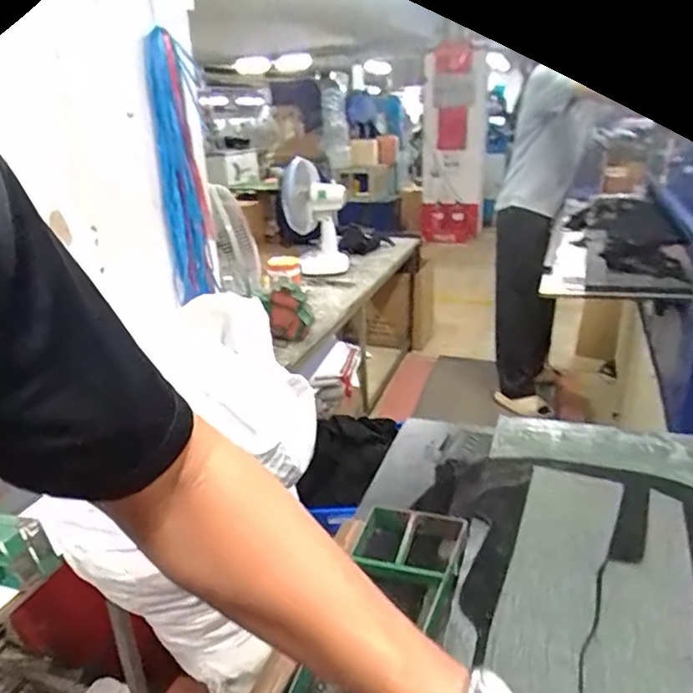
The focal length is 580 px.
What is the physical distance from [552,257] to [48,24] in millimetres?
1383

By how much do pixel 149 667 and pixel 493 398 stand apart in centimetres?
178.7

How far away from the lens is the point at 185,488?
35.9 cm

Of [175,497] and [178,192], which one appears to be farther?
[178,192]

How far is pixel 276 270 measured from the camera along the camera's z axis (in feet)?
6.851

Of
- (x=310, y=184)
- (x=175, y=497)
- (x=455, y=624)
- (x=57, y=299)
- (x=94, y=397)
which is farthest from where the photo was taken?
(x=310, y=184)

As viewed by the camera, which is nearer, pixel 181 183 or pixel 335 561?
pixel 335 561

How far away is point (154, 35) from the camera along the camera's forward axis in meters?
1.218

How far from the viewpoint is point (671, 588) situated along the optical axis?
20.90 inches

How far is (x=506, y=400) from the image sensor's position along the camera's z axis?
256.4 centimetres

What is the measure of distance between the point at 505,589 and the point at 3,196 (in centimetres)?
50.8

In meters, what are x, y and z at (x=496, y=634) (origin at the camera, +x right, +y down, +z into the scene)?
(0.130, 0.250, 0.500)

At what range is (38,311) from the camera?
263mm

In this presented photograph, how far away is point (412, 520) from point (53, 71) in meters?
0.990

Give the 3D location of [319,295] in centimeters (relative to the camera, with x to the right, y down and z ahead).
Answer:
(-12.2, -23.1, 260.5)

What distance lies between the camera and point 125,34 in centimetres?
117.1

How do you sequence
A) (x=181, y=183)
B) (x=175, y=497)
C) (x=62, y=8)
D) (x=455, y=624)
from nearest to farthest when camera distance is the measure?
(x=175, y=497)
(x=455, y=624)
(x=62, y=8)
(x=181, y=183)

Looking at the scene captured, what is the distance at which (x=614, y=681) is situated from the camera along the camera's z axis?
45.7 cm

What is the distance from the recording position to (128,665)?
4.420 ft

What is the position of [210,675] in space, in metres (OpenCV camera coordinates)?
(-0.291, 0.705, 1.241)

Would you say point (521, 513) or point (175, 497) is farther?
point (521, 513)

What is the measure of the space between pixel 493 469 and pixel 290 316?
1349 mm

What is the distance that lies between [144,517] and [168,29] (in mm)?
1202
